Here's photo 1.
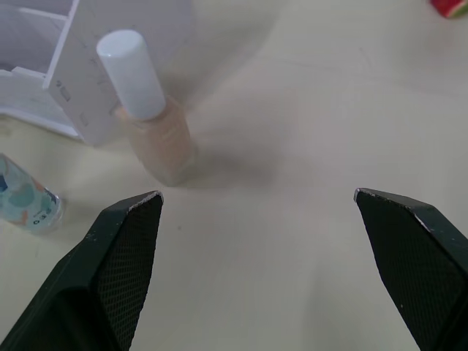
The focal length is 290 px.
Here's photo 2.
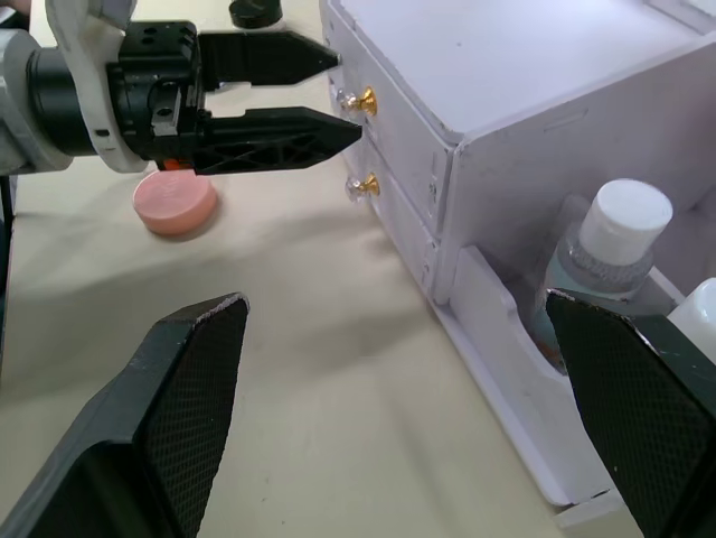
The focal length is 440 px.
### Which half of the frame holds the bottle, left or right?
right

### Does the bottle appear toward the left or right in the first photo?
left

